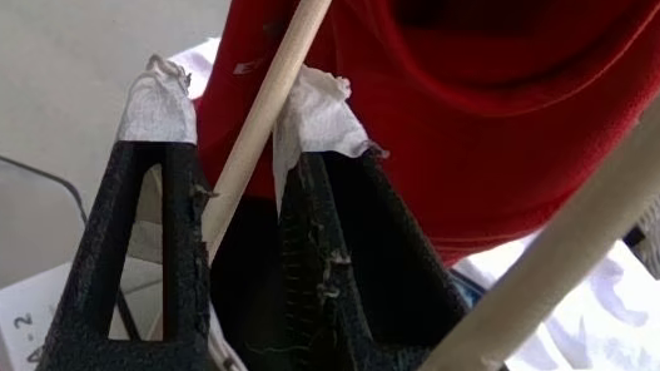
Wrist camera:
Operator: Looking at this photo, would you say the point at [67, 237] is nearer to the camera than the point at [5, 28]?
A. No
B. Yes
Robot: B
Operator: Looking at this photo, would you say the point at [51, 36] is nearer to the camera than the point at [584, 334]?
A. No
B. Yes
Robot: A
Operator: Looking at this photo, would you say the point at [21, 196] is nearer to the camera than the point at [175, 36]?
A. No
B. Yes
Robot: B
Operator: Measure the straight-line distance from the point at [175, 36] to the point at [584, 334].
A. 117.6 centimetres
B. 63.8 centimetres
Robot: B
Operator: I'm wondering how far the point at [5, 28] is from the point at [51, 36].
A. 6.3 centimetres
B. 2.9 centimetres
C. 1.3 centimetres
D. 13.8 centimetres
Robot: A
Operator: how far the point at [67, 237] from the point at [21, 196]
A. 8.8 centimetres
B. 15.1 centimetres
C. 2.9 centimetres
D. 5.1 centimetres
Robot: D
